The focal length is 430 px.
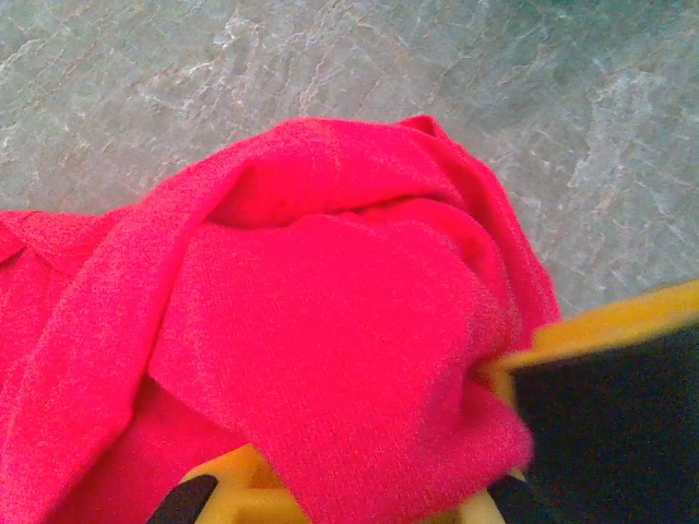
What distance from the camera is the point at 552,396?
0.264ft

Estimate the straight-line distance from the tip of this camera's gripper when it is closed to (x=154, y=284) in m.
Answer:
0.059

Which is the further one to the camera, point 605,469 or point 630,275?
point 630,275

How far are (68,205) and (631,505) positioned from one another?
0.275 meters

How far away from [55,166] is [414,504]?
10.67 inches

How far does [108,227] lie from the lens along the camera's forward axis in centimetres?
21.6

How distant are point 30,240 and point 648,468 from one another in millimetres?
262

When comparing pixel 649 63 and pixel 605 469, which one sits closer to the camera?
pixel 605 469

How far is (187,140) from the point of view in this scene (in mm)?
250

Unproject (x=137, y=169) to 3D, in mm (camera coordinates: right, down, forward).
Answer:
(-119, -54, 246)

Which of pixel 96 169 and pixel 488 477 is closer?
pixel 488 477

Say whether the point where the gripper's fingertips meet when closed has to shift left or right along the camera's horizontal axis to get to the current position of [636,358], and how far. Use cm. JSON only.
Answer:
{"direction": "right", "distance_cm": 4.5}

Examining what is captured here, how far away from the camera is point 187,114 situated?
25.3 cm

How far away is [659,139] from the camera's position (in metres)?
0.265

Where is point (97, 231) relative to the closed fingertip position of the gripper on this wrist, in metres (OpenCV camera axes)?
(-0.126, -0.050, 0.122)

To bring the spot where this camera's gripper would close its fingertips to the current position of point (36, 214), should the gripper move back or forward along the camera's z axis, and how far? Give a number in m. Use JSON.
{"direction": "forward", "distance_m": 0.126}

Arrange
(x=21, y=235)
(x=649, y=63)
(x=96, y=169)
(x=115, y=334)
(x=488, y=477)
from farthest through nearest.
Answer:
1. (x=649, y=63)
2. (x=96, y=169)
3. (x=21, y=235)
4. (x=115, y=334)
5. (x=488, y=477)

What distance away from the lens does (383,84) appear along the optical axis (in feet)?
0.860

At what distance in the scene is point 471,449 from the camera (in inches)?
2.84

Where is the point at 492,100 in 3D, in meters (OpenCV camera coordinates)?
(0.091, -0.100, 0.264)

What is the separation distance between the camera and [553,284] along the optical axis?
24.7cm

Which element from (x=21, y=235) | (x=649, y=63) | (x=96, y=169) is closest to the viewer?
(x=21, y=235)

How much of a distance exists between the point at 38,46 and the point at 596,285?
360 mm

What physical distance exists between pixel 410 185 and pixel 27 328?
0.664 feet

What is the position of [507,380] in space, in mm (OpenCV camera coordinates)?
(33, 24, 87)

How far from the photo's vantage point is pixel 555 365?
0.080m
